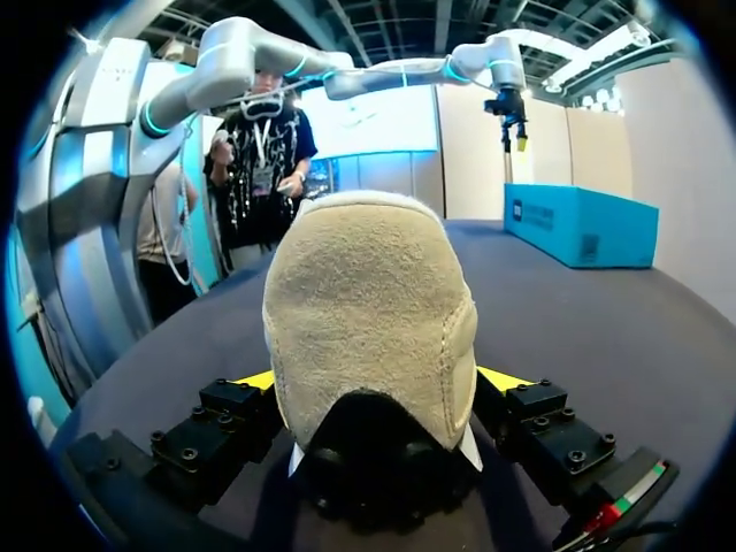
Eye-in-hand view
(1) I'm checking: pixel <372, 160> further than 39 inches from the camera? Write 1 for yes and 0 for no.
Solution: 1
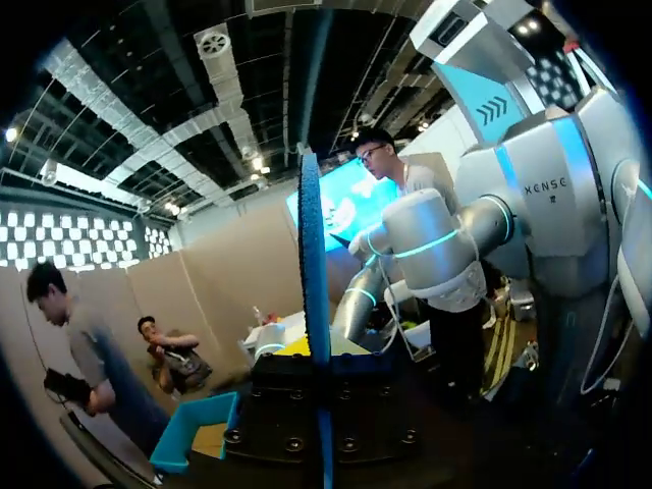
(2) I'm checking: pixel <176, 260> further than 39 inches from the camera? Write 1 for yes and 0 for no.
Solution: 1
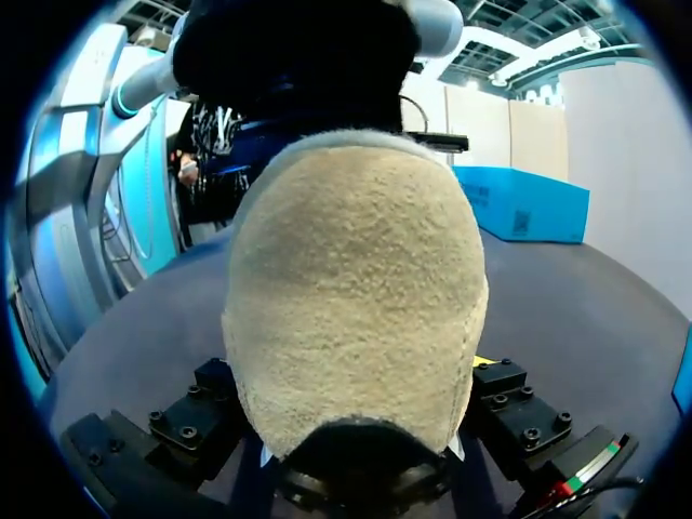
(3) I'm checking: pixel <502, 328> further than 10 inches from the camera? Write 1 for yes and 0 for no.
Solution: 0
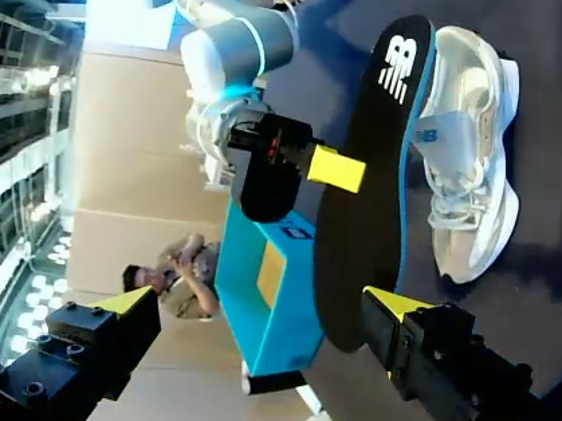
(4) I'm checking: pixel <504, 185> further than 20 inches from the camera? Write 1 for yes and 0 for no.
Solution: 0
